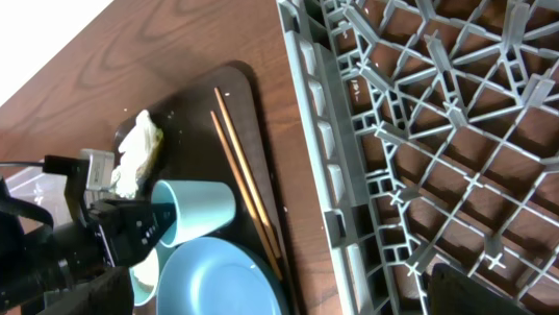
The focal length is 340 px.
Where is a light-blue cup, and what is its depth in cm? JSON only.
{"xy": [201, 198], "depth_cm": 39.9}
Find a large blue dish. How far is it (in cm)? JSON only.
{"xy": [220, 289], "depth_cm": 45.1}
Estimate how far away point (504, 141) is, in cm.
27.1
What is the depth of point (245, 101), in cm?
43.7
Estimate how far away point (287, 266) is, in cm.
39.9
